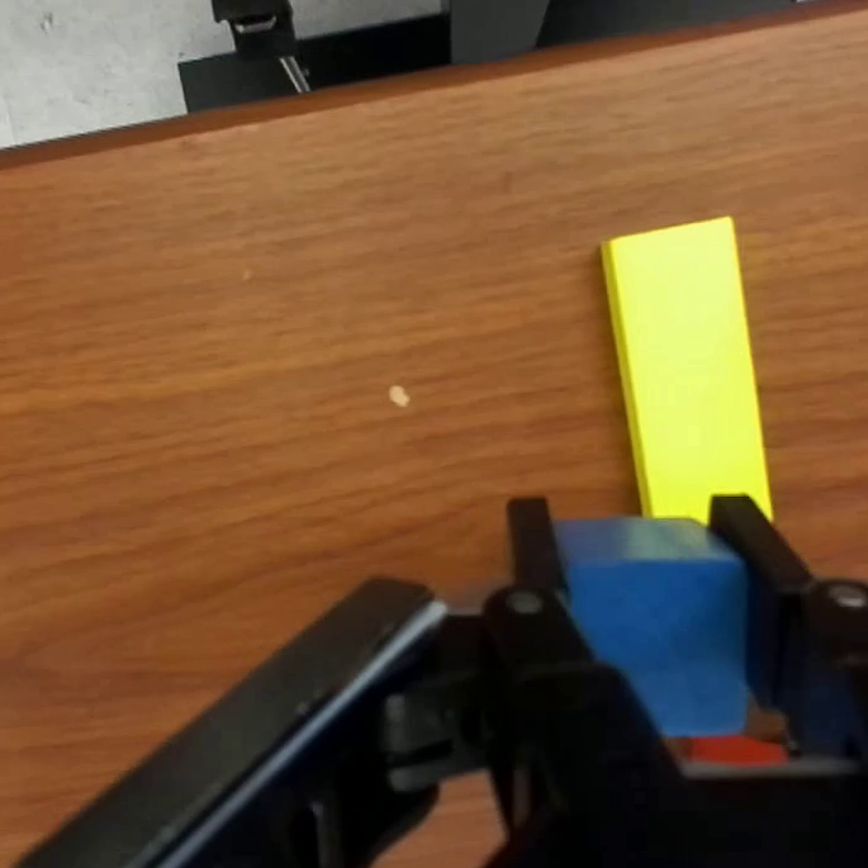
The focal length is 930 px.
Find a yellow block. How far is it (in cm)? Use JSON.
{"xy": [673, 264], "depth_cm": 22.9}
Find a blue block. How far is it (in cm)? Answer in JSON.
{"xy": [657, 578], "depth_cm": 14.9}
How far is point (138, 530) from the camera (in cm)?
24.8
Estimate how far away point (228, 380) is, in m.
0.24
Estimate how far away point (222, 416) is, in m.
0.24
